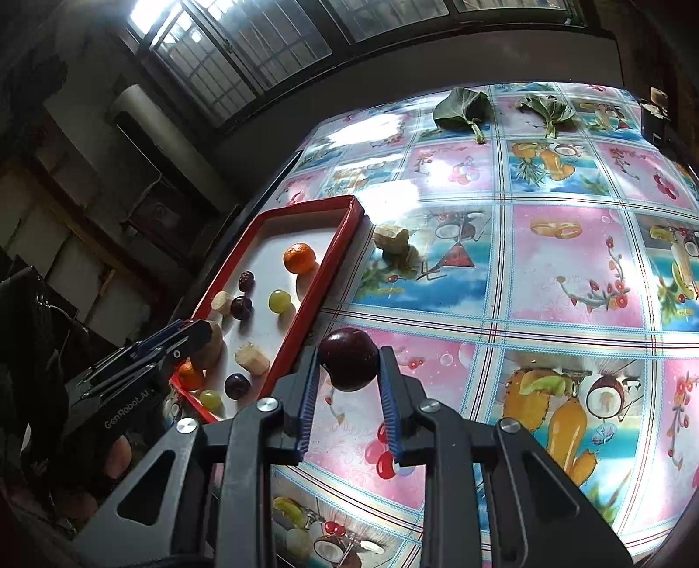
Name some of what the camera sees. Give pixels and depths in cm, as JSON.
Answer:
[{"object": "table", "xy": [567, 279], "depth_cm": 15.9}]

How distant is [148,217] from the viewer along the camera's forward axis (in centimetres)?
132.3

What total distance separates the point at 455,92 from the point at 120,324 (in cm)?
233.2

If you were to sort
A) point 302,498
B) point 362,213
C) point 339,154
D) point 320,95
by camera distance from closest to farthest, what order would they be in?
point 302,498 → point 362,213 → point 339,154 → point 320,95

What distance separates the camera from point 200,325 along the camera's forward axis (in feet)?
0.594

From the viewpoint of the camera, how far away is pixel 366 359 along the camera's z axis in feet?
0.366

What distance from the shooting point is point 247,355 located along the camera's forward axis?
0.797 ft

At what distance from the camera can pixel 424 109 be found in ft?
1.379

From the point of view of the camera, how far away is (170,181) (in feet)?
4.837

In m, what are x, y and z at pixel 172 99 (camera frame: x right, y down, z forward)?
(-1.328, -1.436, 1.339)

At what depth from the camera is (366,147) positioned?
17.73 inches

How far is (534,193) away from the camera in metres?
0.216

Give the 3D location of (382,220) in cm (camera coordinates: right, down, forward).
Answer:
(4.2, -7.8, 30.3)

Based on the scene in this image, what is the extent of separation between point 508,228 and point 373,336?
0.161m

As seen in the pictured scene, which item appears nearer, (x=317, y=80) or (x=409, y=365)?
(x=409, y=365)

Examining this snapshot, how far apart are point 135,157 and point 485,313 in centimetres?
213.2

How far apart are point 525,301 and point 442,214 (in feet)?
0.429

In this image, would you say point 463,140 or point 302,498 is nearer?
point 302,498
